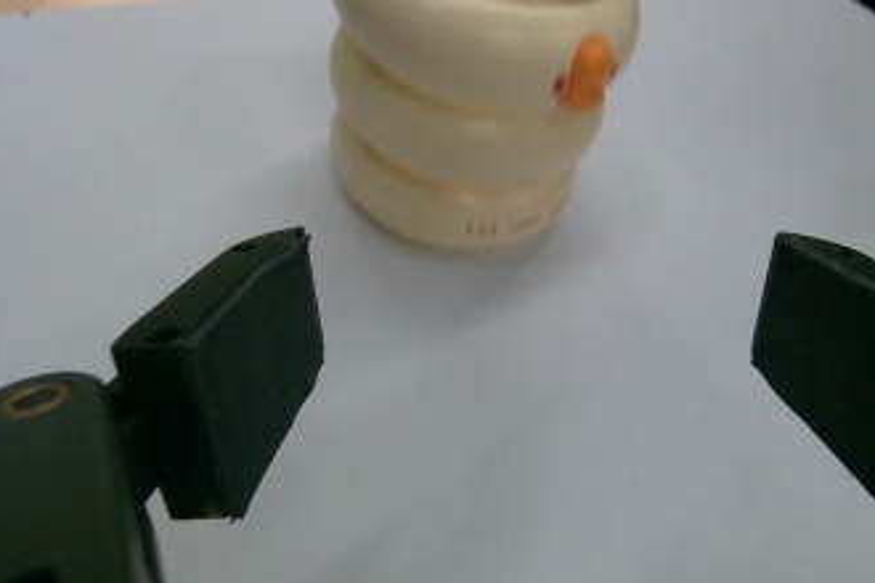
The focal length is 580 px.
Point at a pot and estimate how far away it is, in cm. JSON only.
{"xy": [475, 120], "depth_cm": 17.5}
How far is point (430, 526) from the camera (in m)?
0.166
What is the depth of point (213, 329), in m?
0.072
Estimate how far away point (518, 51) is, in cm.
16.0
